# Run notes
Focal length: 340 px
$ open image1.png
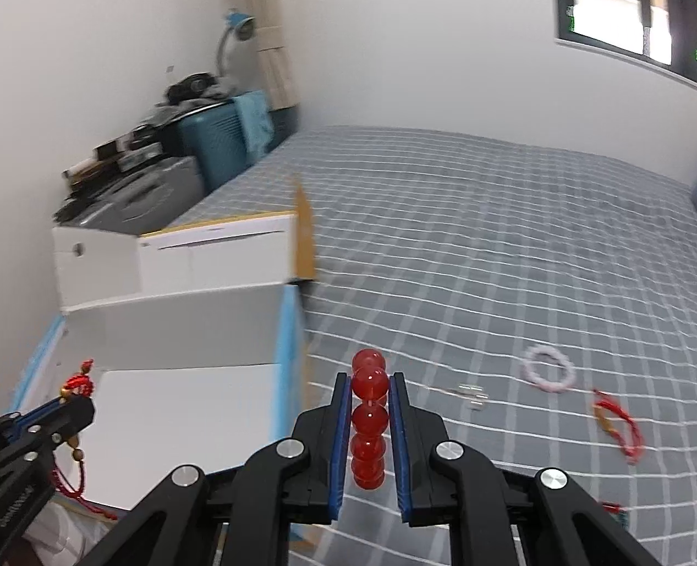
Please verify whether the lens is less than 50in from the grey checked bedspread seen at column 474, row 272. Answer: yep
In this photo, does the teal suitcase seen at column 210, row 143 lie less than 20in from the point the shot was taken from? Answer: nope
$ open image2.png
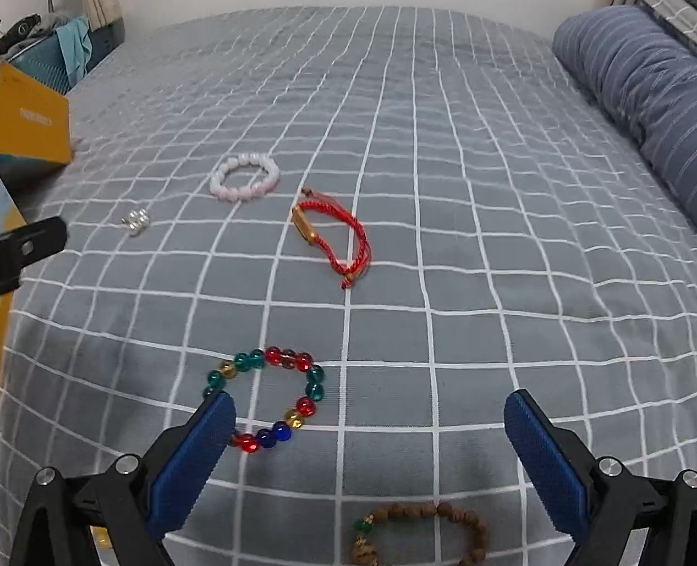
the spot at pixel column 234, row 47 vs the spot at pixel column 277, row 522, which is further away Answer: the spot at pixel column 234, row 47
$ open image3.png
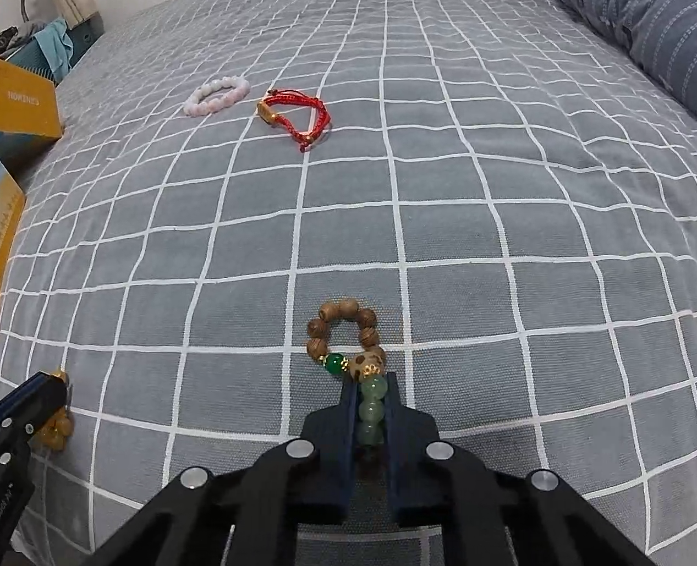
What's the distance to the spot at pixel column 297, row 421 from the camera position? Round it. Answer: about 5in
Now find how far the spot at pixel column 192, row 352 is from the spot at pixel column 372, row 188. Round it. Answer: about 5in
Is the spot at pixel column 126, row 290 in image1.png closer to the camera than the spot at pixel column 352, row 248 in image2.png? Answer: nope
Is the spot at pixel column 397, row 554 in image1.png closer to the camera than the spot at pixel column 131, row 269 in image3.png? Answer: nope
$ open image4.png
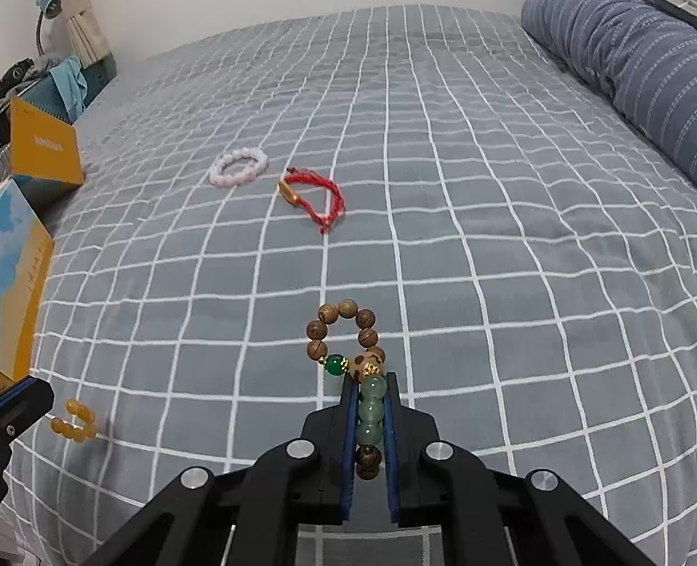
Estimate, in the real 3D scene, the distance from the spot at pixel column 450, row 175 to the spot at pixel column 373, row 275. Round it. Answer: about 5in
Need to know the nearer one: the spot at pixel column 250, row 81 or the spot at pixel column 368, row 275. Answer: the spot at pixel column 368, row 275
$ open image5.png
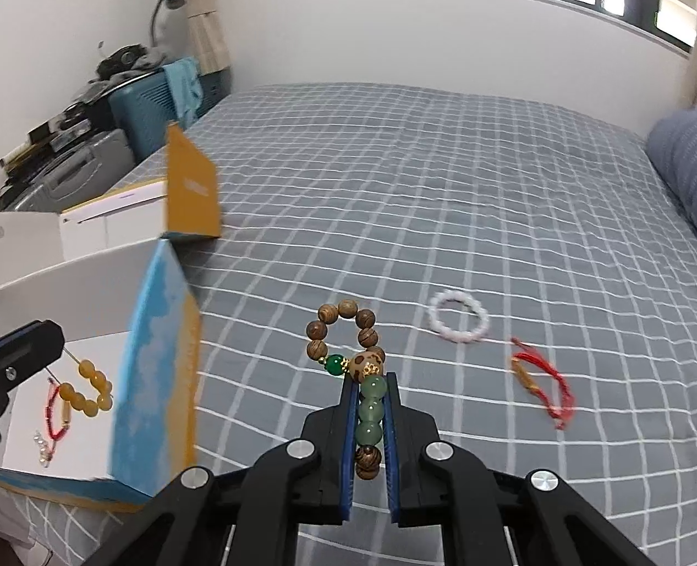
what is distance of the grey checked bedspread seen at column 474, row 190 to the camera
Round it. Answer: about 22in
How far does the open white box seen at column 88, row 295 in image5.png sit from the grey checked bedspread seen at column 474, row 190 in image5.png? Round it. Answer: about 24in
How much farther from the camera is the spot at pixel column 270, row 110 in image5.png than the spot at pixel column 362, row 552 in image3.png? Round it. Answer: 34in
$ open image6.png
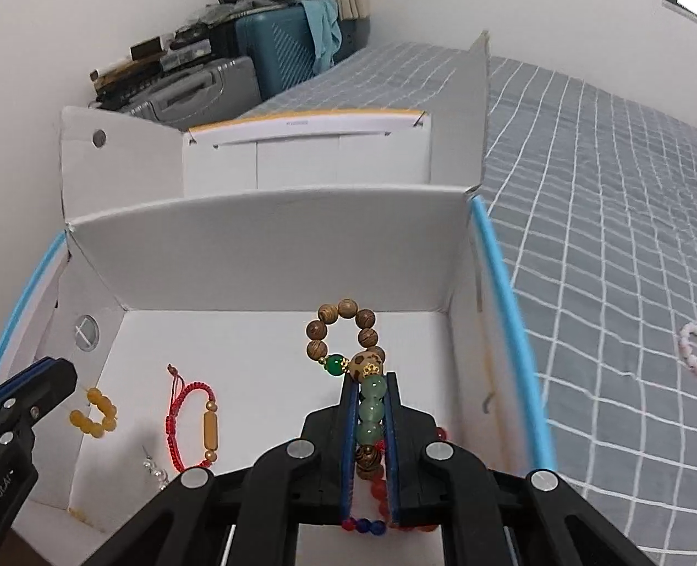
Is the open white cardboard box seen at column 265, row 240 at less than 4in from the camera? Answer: nope
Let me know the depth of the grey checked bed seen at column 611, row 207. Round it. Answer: about 15in
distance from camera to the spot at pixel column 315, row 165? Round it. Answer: about 16in
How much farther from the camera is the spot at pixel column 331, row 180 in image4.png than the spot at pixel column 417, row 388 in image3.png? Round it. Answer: 7in
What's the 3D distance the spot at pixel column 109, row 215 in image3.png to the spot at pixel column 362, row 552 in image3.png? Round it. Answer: about 10in
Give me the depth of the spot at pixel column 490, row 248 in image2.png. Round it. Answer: about 9in
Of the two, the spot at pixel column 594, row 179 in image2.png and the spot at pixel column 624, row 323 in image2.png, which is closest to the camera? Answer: the spot at pixel column 624, row 323 in image2.png
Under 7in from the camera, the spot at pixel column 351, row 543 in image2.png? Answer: yep
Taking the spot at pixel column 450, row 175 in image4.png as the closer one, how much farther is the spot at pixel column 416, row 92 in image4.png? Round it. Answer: about 7in
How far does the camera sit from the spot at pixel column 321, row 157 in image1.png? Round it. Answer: about 41in
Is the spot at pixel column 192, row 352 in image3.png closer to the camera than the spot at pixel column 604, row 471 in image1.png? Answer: yep
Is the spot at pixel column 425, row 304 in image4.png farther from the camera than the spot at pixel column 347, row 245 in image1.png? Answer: nope
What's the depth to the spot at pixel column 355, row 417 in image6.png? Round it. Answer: about 4in
